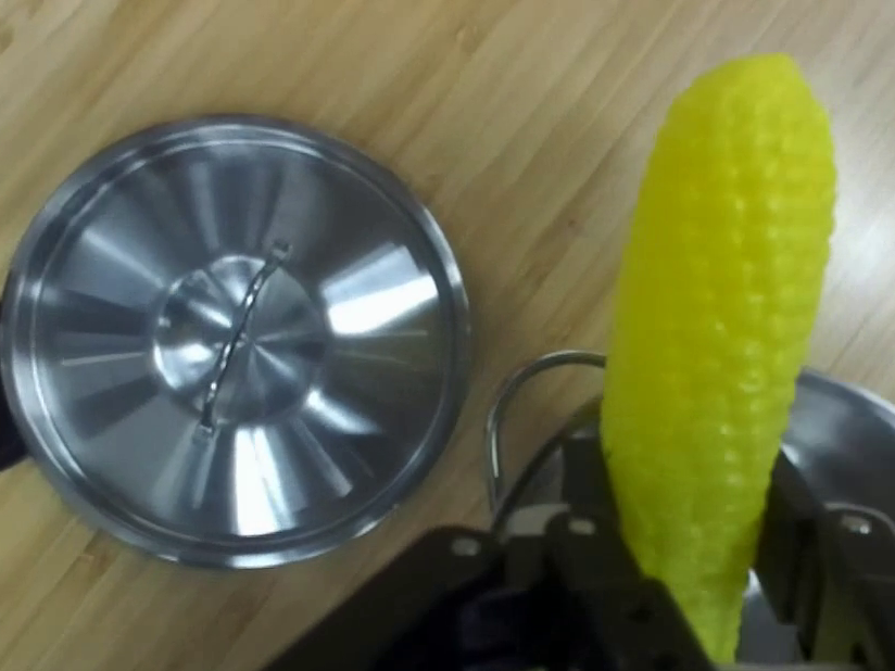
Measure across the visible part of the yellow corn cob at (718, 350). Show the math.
True size: about 3.3 cm
Endpoints: (614, 326), (799, 370)
Size in pixels = sqrt((799 - 614)^2 + (370 - 326)^2) = 190 px
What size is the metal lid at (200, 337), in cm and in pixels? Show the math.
True size: about 12.1 cm
Endpoints: (3, 315), (467, 367)
Size in pixels = sqrt((467 - 3)^2 + (367 - 315)^2) = 467 px
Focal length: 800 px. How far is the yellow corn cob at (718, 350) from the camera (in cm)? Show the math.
Depth = focal length * true size / size in pixels = 800 * 3.3 / 190 = 13.9 cm
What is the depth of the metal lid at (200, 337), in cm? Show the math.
Depth = focal length * true size / size in pixels = 800 * 12.1 / 467 = 20.7 cm
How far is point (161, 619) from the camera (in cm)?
21.7
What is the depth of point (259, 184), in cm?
21.6
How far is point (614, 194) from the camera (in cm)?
22.9
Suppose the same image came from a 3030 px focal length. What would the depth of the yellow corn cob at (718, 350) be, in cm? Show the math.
Depth = focal length * true size / size in pixels = 3030 * 3.3 / 190 = 52.6 cm
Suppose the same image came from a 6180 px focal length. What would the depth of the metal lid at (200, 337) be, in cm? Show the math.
Depth = focal length * true size / size in pixels = 6180 * 12.1 / 467 = 160.1 cm
